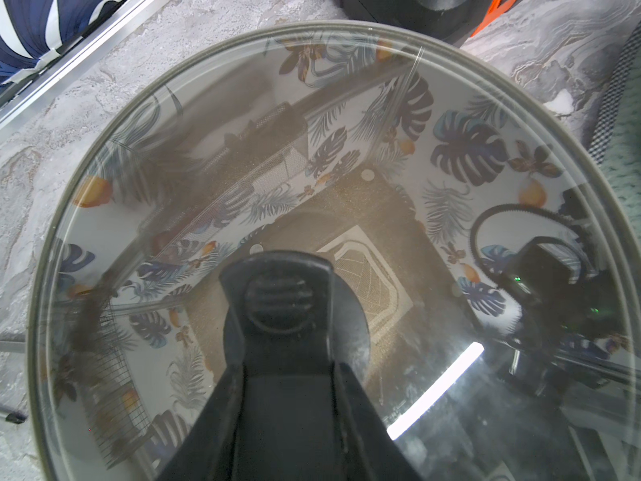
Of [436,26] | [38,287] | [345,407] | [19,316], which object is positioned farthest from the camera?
[19,316]

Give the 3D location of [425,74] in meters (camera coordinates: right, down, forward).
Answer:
(0.053, -0.081, 0.142)

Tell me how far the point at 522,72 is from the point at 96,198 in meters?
0.323

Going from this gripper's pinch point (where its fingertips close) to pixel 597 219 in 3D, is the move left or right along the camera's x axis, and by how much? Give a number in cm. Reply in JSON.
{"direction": "right", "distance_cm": 13.2}

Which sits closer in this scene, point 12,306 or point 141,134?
point 141,134

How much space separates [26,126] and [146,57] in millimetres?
146

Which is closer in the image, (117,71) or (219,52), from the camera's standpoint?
(219,52)

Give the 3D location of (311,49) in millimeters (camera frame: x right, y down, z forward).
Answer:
(-6, -99, 144)

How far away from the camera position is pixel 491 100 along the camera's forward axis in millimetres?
136

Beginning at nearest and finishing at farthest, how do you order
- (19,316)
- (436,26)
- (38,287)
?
(38,287), (436,26), (19,316)

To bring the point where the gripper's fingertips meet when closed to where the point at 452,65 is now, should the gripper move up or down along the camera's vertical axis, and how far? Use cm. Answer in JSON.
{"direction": "up", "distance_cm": 12.7}

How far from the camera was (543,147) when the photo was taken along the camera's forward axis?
5.33 inches

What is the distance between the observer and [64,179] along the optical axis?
0.776 feet

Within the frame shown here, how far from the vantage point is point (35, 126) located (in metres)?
0.241

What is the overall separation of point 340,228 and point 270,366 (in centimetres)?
14.7

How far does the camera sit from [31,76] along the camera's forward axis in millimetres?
263

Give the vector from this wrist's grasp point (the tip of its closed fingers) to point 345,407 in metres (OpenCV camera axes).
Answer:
(0.017, -0.003, -0.018)

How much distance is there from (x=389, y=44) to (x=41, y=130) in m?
0.340

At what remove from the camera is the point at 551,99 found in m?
0.230

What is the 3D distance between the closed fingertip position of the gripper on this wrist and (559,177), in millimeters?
145

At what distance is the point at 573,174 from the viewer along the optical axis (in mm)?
134

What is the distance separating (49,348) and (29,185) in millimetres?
206

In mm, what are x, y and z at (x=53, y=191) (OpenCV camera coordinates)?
(-267, -45, 236)

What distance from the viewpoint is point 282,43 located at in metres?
0.140

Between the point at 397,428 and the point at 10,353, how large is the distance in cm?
34.6

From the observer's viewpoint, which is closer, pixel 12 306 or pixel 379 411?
pixel 379 411

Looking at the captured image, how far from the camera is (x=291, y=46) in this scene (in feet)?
0.466
